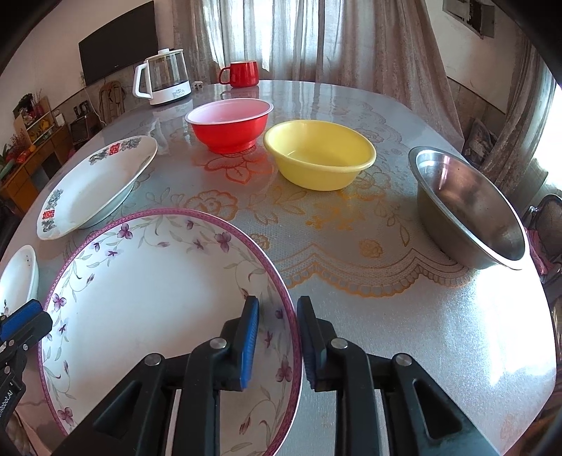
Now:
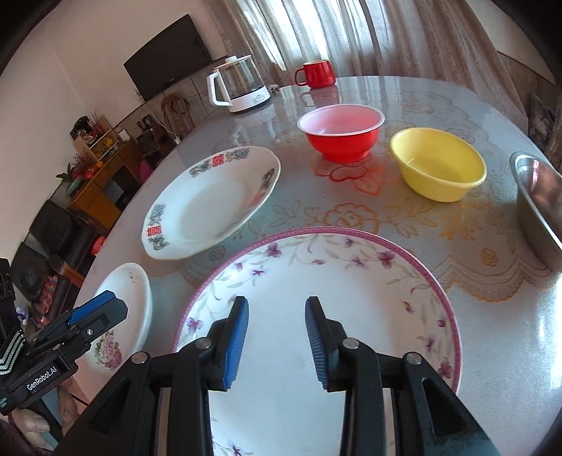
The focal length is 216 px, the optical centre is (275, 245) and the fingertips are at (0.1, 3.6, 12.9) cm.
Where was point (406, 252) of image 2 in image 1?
[243, 233]
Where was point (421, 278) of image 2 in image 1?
[257, 262]
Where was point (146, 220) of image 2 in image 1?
[45, 204]
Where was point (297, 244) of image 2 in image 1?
[145, 226]
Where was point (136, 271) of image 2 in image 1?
[31, 254]
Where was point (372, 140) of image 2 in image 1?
[256, 131]
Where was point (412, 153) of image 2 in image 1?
[294, 143]
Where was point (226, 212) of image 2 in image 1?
[106, 198]
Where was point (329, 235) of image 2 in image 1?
[172, 217]
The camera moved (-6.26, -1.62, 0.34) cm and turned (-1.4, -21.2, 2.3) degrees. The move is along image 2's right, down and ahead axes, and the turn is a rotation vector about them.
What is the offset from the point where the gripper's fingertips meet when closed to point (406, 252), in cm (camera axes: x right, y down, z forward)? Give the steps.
Same point in image 1: (243, 233)
Lens distortion: too large to triangulate
Depth by eye ≈ 13.3 cm
Right of the camera ≈ 9.3 cm
Down from the camera ≈ 0.5 cm
From the fingertips = (right, down, depth) - fingertips = (9.3, 0.5, 13.3) - (0.1, 3.6, 12.9) = (9.2, -3.1, 0.4) cm
Would the fingertips close on that exact spot? no
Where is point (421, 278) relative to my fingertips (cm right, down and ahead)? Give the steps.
Same point in image 1: (257, 262)
Lens distortion: too large to triangulate
Depth by eye ≈ 12.2 cm
Right of the camera ≈ 10.0 cm
Down from the camera ≈ 2.3 cm
From the fingertips = (right, down, depth) - fingertips = (10.0, 2.3, 12.2) - (0.1, 3.6, 12.9) = (9.9, -1.3, -0.7) cm
Would the fingertips close on that exact spot? no
